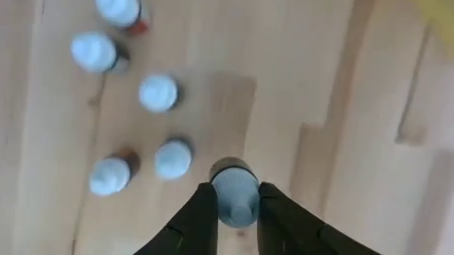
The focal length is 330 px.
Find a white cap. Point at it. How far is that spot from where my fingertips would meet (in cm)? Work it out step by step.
Where the fingertips would meet: at (242, 204), depth ≈ 10.9 cm
White cap: at (236, 180), depth ≈ 10.5 cm
Ahead = object depth - fingertip depth = 10.5 - 10.9 = -0.4 cm
Right of the fingertips ≈ -0.2 cm
Down from the fingertips ≈ -0.8 cm
Total distance = sqrt(ahead^2 + right^2 + down^2) = sqrt((-0.4)^2 + (-0.2)^2 + (-0.8)^2) = 0.9 cm
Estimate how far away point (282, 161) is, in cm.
19.5
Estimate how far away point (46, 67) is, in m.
0.19
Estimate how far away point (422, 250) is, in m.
0.20
